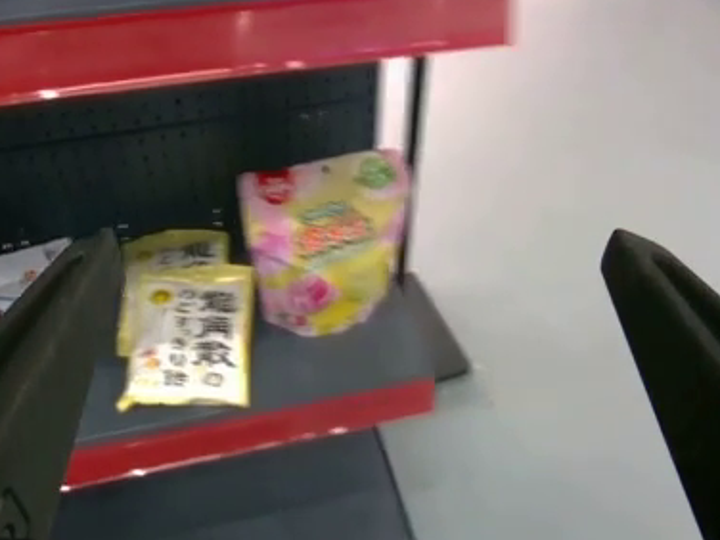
At what distance from the camera does the spot at (692, 424) appear?
4.0 inches
Determine the distance from the spot at (282, 489) to the spot at (43, 175).
24.1 inches
Now find how far the spot at (408, 456) is from the spot at (138, 491).
21.0 inches
How far off is the spot at (157, 519) from whoever took this picture?
38.4 inches
From this vantage point, how far off is the spot at (138, 491)?
39.4 inches
Note to self: check how much farther the spot at (282, 489) is from the camera than the spot at (43, 175).
11.6 inches
How far is the spot at (408, 456) from where the picture was taken?
50.3 inches
